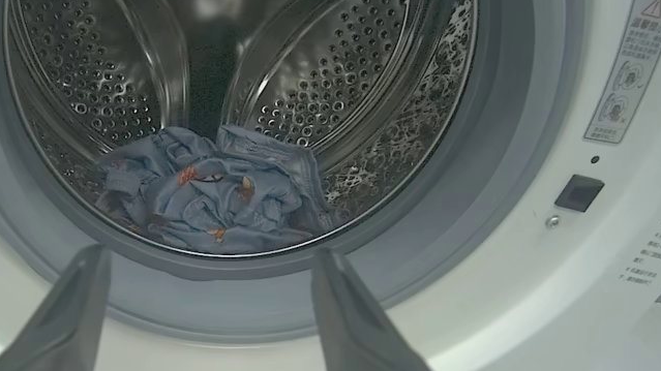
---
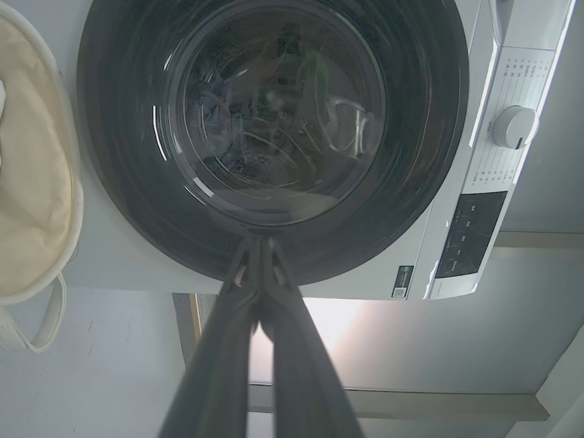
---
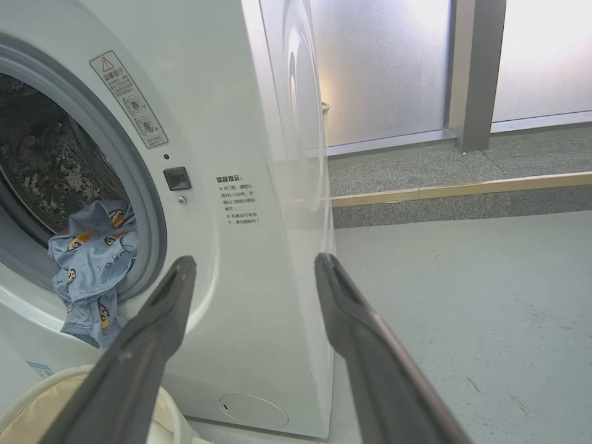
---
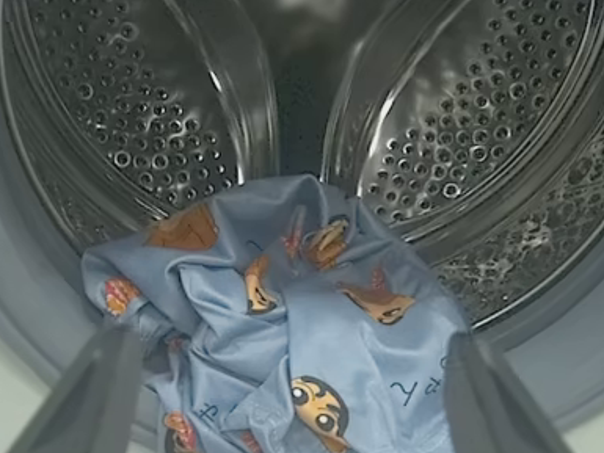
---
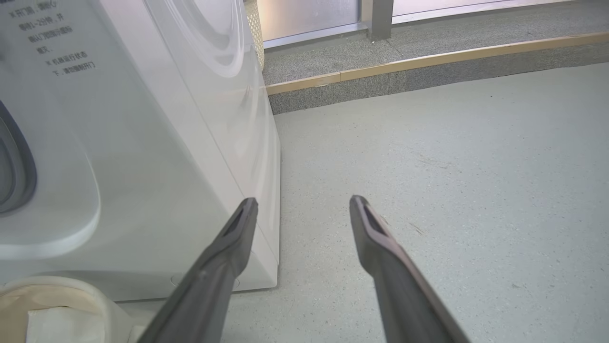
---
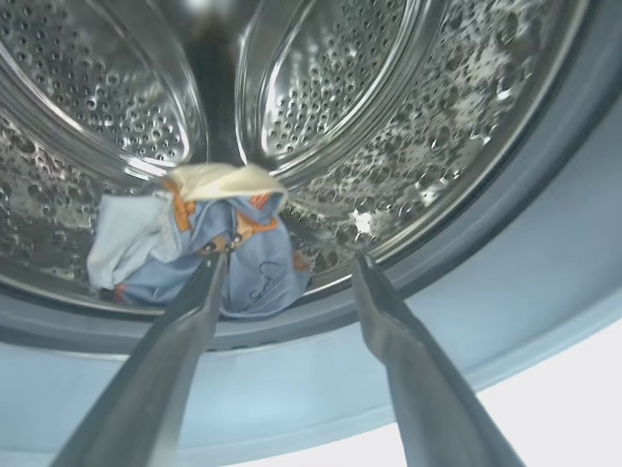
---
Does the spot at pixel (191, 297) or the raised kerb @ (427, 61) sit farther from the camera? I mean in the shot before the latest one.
the raised kerb @ (427, 61)

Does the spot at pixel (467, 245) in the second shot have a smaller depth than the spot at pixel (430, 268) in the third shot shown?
yes

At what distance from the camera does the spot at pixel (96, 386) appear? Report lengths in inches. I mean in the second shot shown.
~33.2 in

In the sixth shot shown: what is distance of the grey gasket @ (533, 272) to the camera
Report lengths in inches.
~5.0 in

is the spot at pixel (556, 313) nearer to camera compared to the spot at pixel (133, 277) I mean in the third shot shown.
no

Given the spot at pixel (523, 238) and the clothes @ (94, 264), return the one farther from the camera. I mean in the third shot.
the spot at pixel (523, 238)

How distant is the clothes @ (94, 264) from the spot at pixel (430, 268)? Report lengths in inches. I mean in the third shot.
~30.8 in

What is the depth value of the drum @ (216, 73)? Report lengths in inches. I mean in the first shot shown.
~24.7 in

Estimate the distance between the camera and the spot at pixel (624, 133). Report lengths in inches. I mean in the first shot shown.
~13.0 in

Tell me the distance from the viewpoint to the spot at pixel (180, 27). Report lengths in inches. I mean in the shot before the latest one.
~8.2 in

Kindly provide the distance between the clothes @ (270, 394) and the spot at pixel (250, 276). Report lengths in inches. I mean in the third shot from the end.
~2.4 in

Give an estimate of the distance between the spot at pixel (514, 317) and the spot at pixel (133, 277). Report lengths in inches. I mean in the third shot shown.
~29.4 in

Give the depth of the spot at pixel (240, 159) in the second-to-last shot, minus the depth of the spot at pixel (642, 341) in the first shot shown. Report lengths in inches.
-35.6 in

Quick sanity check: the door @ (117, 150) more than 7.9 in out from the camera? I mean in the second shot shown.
yes

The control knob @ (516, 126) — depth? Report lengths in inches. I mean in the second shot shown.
~17.9 in

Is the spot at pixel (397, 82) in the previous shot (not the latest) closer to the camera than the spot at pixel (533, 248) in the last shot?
no

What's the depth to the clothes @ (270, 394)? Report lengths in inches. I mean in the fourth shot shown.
~13.3 in

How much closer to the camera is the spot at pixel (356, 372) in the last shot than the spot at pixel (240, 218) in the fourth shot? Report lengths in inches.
8.2 in

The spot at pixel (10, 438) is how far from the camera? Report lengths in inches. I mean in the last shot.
~5.4 in

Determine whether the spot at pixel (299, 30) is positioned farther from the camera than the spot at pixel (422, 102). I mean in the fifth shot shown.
yes

